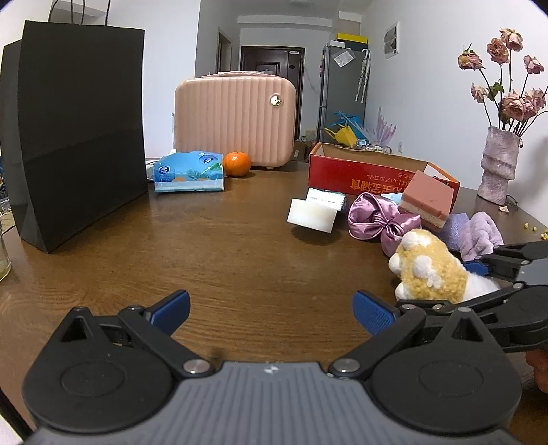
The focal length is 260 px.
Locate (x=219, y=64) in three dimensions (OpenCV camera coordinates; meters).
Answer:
(-0.804, -2.492, 3.249)

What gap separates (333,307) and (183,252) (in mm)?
176

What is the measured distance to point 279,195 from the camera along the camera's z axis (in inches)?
18.36

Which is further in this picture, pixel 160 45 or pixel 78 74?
pixel 160 45

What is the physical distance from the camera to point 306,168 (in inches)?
26.17

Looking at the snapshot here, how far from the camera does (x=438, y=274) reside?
16.1 cm

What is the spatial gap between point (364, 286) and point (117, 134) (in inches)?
16.58

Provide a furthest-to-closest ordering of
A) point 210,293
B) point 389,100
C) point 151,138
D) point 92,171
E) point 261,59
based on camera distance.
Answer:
point 261,59 → point 151,138 → point 389,100 → point 92,171 → point 210,293

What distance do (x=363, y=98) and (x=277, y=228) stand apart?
3.067m

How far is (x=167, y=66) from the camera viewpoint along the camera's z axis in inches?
88.63

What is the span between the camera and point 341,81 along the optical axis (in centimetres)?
265.5

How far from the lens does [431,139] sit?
4.398 ft

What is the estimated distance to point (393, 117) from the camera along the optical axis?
1.959 metres

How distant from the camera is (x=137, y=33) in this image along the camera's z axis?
0.994 ft

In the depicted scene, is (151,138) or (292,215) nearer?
(292,215)

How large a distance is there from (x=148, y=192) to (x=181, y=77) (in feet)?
8.403

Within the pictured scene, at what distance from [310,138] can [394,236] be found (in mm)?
4543

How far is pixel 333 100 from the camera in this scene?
277.4 centimetres

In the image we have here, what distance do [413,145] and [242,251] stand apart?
180.1 centimetres

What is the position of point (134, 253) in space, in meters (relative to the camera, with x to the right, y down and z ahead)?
(-0.165, 0.029, 0.274)

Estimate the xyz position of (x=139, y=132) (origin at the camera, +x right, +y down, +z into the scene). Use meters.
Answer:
(-0.241, -0.176, 0.396)

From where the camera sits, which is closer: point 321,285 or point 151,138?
point 321,285

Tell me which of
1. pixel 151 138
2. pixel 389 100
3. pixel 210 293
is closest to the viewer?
pixel 210 293
